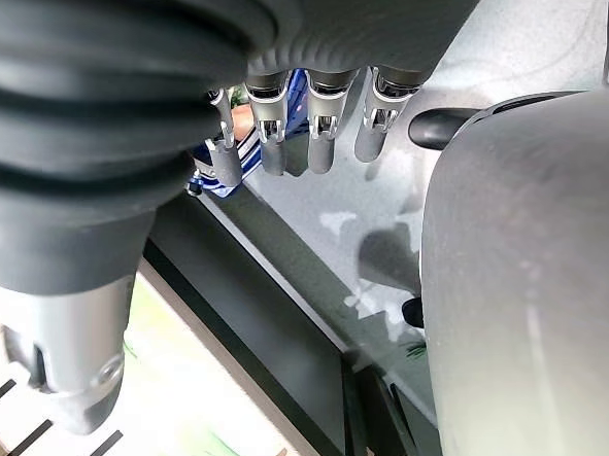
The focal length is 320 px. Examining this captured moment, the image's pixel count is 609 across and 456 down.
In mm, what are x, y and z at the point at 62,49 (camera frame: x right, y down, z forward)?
(-29, -21, 39)

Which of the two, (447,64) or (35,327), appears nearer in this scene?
(35,327)

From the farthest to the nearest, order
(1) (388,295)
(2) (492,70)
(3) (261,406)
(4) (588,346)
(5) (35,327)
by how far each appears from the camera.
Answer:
(1) (388,295)
(2) (492,70)
(3) (261,406)
(4) (588,346)
(5) (35,327)

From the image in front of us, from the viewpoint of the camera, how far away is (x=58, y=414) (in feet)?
0.23

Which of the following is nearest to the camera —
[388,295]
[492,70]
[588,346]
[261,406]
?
[588,346]

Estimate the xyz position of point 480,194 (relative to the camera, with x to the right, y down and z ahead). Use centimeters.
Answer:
(7.6, -1.4, 14.6)

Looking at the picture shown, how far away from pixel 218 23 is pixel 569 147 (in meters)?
0.13

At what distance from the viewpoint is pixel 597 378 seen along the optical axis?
85 millimetres

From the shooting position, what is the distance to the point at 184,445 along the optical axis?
16.28 inches

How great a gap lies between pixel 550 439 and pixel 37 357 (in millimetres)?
128

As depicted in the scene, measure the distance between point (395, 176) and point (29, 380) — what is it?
0.72 metres

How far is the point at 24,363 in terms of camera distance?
5.9cm

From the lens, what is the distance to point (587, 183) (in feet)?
0.36

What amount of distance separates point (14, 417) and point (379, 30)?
2.096 feet

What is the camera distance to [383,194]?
2.431ft

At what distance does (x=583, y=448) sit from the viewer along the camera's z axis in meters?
0.08

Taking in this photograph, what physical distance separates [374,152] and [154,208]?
0.15 m

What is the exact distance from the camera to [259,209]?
33.43 inches

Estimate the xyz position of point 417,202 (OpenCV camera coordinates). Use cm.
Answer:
(24.3, -5.5, 72.0)

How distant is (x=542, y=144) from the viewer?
0.13 metres

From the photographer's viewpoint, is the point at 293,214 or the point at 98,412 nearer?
the point at 98,412

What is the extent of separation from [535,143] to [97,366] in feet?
0.55

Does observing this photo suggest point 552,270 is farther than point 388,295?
No
